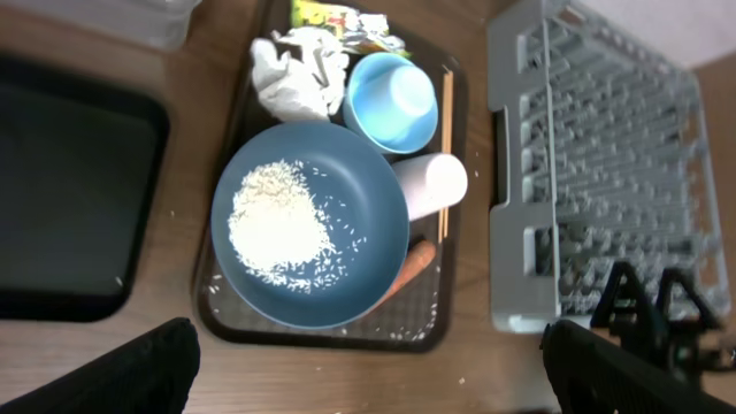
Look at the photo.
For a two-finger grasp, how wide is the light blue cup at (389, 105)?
12 centimetres
